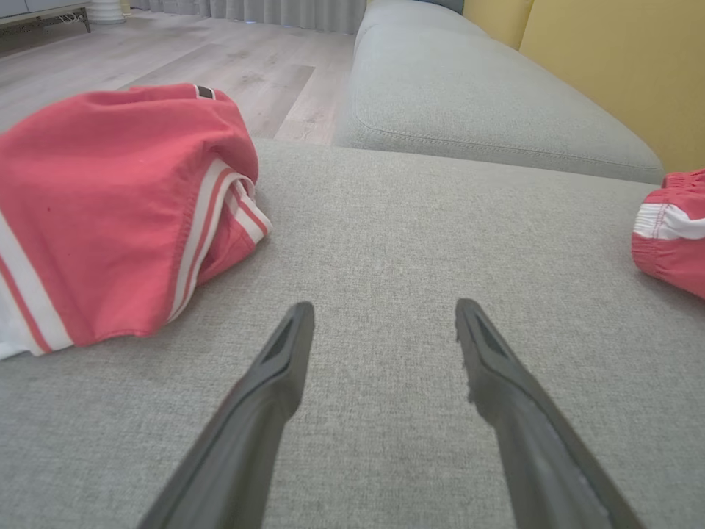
| the spot at (53, 45) depth (mm) | 2080 |
| sensor-to-spot at (371, 307) distance (mm) | 194 |
| relative depth the spot at (485, 201) wrt the spot at (178, 101) (mm) | 97 |
